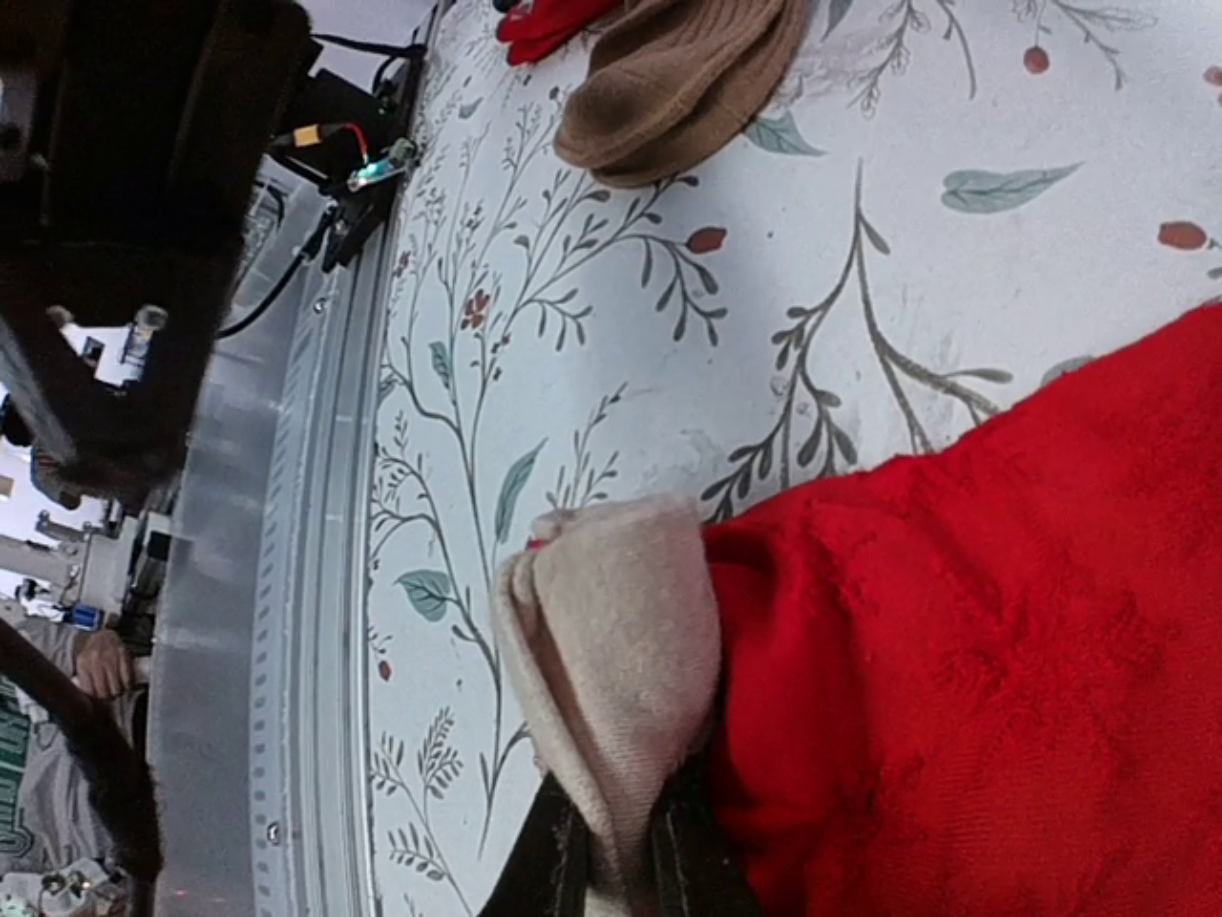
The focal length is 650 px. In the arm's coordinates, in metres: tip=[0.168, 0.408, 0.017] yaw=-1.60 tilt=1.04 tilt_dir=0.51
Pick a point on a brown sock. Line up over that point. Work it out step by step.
Brown sock: pixel (678, 77)
Where the gripper would land: (622, 786)
Gap right in the image: about 0.021 m
Gap up in the image: about 0.152 m
Image right, in the arm's axes = (cos(yaw), sin(yaw)) = (cos(-1.60), sin(-1.60)) = (-0.029, -1.000)
Image up, in the arm's axes = (-sin(yaw), cos(yaw)) = (1.000, -0.029)
Move = gap right * image right + gap up * image up = 0.021 * (-0.029, -1.000) + 0.152 * (1.000, -0.029) = (0.151, -0.025) m
New position = tip + move = (0.168, 0.408) + (0.151, -0.025) = (0.319, 0.383) m
Length of the move = sqrt(0.151^2 + (-0.025)^2) = 0.153 m
Lined up to begin with (within 0.02 m)? 0.153 >= 0.02, so no
